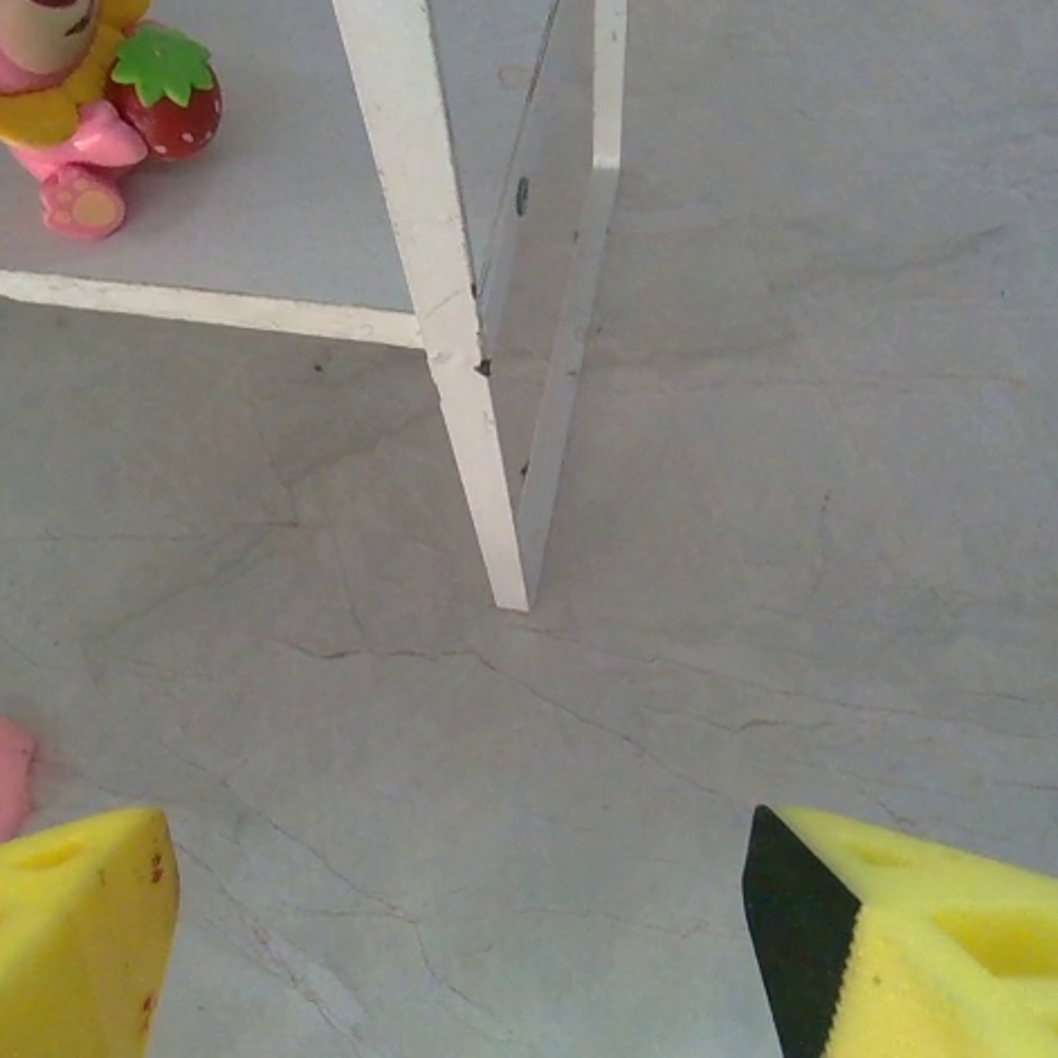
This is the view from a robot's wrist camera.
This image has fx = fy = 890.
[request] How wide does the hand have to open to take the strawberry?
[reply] Roughly 19 mm
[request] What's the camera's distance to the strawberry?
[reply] Roughly 161 mm
